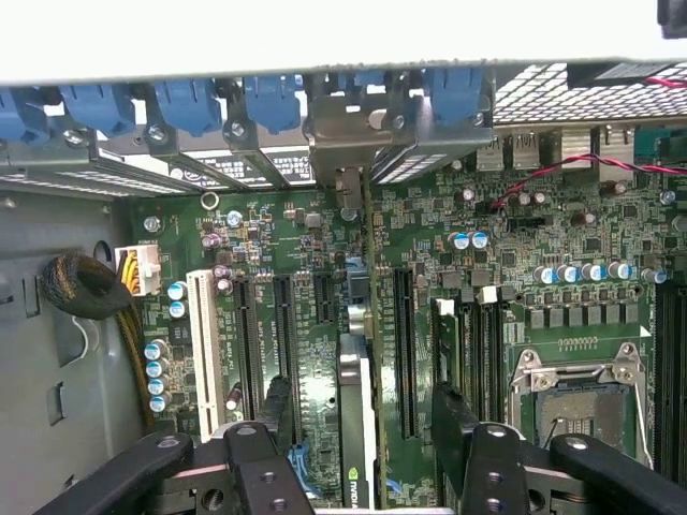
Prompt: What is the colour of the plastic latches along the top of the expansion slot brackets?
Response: Blue

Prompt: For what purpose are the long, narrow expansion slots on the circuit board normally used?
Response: They are normally used to connect add-in cards to the computer.

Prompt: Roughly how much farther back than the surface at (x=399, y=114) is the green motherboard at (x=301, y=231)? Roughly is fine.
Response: 112 millimeters.

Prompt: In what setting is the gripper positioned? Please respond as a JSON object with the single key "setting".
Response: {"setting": "inside an open computer case"}

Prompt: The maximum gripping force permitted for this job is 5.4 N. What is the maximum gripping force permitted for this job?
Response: The maximum gripping force permitted for this job is 5.4 N.

